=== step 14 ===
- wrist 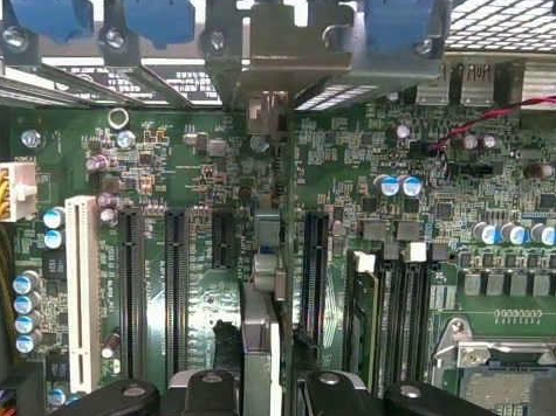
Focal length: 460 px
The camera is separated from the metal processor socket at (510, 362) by 0.221 m.
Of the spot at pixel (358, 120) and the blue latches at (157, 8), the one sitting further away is the spot at pixel (358, 120).
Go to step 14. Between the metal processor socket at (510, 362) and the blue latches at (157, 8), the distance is 0.220 m.
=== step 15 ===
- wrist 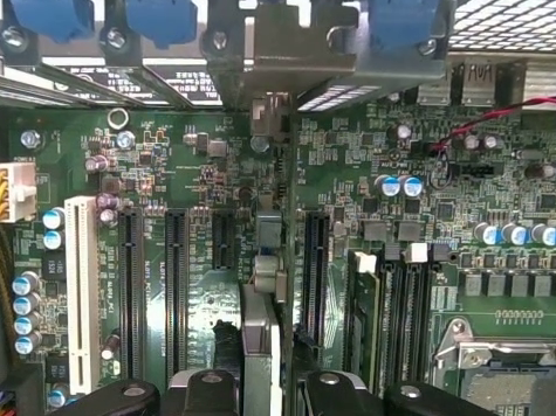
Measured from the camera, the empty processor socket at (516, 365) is 0.220 m away.
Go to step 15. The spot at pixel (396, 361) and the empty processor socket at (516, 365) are 0.055 m apart.
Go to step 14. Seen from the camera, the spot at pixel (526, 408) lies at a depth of 0.226 m.
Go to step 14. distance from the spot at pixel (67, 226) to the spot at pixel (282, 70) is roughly 0.134 m
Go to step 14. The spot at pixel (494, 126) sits 0.207 m from the camera.
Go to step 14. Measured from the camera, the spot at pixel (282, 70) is 0.096 m away.
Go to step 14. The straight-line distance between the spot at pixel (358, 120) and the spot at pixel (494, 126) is 0.059 m.
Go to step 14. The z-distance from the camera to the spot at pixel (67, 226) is 0.188 m.
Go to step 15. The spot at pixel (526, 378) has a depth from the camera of 0.222 m.
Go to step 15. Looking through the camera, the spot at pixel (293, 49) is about 0.091 m away.
